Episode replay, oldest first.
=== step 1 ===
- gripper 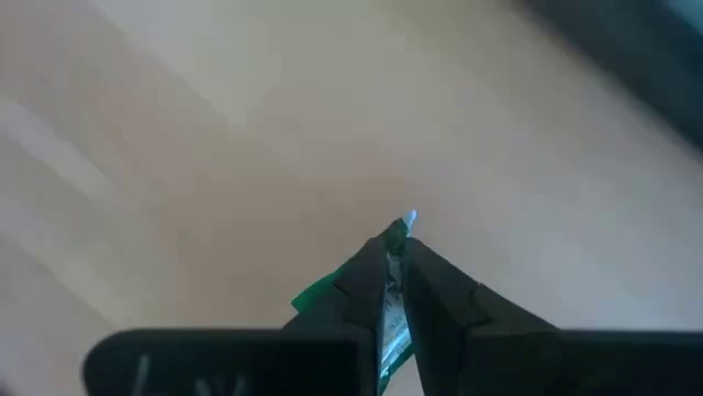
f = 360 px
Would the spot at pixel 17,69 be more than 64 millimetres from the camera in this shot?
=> yep
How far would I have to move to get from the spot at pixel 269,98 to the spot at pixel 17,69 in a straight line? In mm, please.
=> I'd say 100 millimetres.
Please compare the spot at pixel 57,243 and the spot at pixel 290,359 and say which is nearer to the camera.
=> Closer: the spot at pixel 290,359
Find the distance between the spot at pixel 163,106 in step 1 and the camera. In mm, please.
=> The depth is 136 millimetres.
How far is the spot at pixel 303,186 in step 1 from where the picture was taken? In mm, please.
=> It's roughly 137 millimetres from the lens.
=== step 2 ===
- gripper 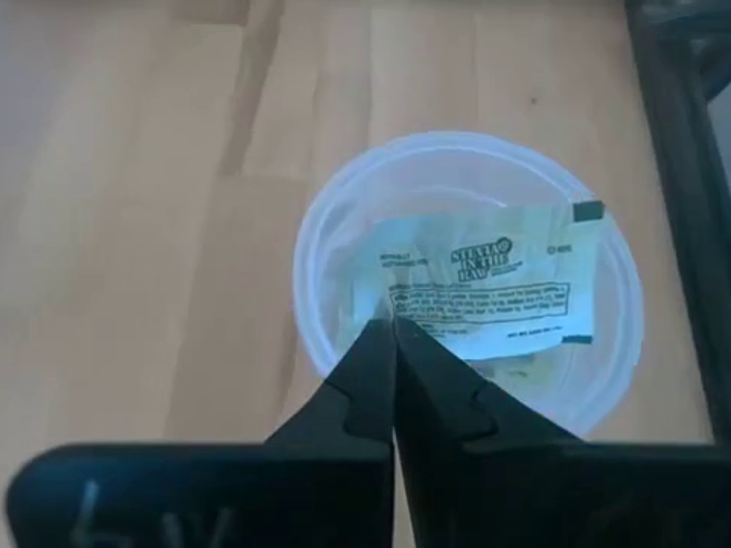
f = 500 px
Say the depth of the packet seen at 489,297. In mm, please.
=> Roughly 126 millimetres.
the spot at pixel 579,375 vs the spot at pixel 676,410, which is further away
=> the spot at pixel 676,410
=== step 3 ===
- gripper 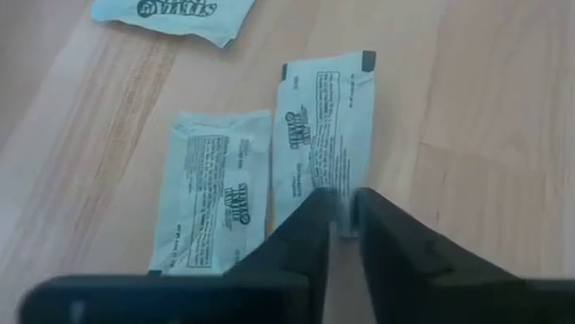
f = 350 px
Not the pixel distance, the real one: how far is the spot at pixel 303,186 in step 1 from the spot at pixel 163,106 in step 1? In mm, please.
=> Roughly 63 millimetres.
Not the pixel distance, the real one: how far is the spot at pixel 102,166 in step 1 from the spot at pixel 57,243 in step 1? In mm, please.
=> Looks like 37 millimetres.
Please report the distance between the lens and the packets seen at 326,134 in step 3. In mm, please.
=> The packets seen at 326,134 in step 3 sits about 110 millimetres away.
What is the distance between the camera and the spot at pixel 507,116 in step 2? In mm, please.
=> 286 millimetres from the camera.
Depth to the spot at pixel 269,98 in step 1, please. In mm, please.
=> 135 millimetres, roughly.
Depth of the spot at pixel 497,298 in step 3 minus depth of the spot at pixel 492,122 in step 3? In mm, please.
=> About -62 millimetres.
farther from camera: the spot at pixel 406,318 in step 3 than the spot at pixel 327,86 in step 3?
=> nope
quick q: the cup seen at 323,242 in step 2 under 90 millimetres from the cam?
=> nope
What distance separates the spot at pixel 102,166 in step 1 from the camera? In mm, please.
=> 138 millimetres from the camera.
